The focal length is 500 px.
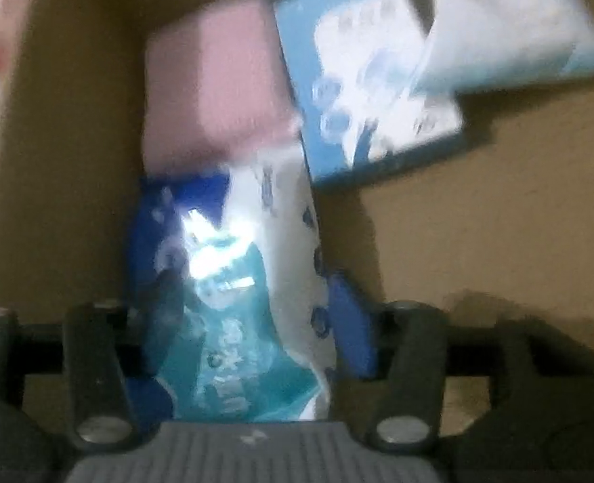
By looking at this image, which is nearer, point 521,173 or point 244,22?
point 521,173

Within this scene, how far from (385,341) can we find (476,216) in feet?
0.40

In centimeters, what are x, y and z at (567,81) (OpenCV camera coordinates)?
(12.5, -6.7, 19.7)

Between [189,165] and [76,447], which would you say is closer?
[76,447]

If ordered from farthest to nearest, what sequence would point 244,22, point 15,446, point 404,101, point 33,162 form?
point 244,22 → point 404,101 → point 33,162 → point 15,446

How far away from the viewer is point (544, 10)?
0.17m

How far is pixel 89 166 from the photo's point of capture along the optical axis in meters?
0.21

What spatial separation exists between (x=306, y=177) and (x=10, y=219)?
11.8 cm

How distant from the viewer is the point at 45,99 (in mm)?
191

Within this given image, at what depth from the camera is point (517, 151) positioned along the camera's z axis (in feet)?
0.66

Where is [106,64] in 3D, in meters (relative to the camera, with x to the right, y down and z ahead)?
(-0.098, -0.090, 0.235)

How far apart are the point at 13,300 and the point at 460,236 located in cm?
17.2

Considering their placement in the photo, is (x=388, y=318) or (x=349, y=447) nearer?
(x=349, y=447)

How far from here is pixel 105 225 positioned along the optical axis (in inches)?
8.15

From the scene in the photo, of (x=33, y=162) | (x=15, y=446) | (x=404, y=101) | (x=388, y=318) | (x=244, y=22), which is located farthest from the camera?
(x=244, y=22)

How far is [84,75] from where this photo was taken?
0.710 ft

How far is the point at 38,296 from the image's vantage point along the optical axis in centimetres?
16.5

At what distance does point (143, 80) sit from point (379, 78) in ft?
0.44

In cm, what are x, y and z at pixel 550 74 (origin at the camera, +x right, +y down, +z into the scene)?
(10.4, -6.4, 17.8)

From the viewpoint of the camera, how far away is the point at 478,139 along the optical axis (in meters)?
0.21

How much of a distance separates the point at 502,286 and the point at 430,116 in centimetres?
7.6

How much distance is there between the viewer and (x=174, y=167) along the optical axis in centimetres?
23.7

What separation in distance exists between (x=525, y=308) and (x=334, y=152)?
102mm
